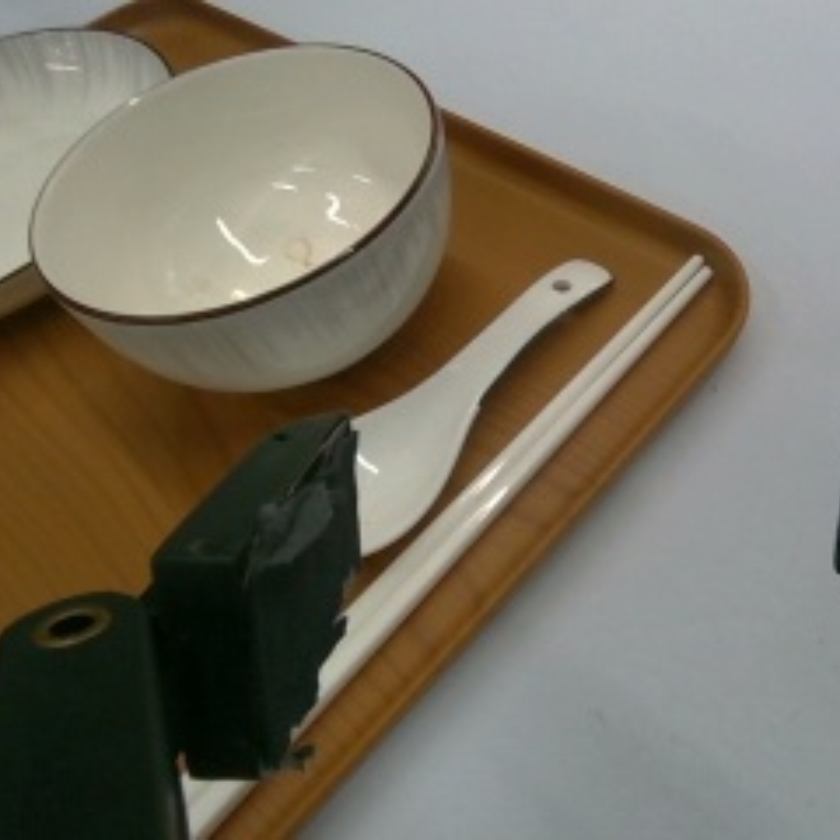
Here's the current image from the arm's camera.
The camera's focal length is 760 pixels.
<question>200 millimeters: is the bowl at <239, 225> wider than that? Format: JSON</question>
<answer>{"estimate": false}</answer>
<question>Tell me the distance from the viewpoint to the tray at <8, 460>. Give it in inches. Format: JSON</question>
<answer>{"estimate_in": 9.7}</answer>
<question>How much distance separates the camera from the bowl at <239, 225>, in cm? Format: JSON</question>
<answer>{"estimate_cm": 25.5}</answer>
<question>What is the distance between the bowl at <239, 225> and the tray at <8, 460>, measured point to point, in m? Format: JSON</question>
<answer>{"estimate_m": 0.107}</answer>
